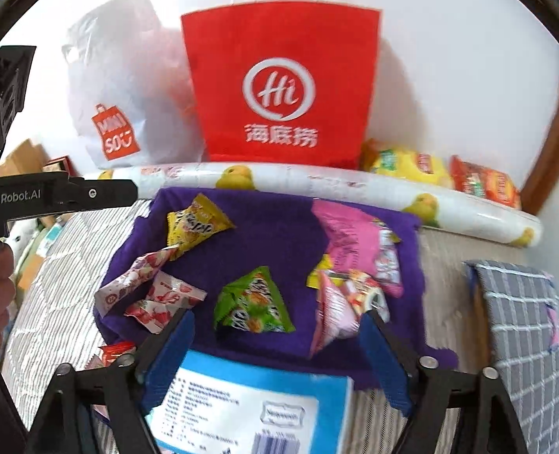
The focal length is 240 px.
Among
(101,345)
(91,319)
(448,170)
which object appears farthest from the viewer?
(448,170)

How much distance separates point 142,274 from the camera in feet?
0.716

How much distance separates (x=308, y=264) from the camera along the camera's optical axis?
0.268 metres

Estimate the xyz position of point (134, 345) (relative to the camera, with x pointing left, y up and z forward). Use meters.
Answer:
(0.143, -0.113, 0.183)

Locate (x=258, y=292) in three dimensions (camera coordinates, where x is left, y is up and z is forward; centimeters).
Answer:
(1.8, -5.8, 20.6)

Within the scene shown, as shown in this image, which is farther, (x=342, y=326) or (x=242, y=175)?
(x=242, y=175)

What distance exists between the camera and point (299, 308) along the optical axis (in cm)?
23.4

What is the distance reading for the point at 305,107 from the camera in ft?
0.869

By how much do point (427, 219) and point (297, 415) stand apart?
11.04 inches

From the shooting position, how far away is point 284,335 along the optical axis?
8.49 inches

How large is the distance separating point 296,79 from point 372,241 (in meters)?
0.198

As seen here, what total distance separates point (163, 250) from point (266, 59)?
24.9 centimetres

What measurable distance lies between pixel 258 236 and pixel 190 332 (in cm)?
20.4

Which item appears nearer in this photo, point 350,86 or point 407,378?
point 407,378

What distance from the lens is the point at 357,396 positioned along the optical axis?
0.174 m

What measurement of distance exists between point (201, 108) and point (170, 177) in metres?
0.106

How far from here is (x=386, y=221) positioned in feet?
0.913

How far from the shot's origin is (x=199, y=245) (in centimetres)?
28.8

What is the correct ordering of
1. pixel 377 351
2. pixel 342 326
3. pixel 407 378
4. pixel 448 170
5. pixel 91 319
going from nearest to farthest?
pixel 407 378, pixel 377 351, pixel 342 326, pixel 91 319, pixel 448 170

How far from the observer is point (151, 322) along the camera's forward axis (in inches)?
7.62

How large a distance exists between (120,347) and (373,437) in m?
0.261

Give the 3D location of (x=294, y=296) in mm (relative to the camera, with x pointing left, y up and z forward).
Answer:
(-16, -72, 244)

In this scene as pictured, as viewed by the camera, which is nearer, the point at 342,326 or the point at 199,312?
the point at 342,326
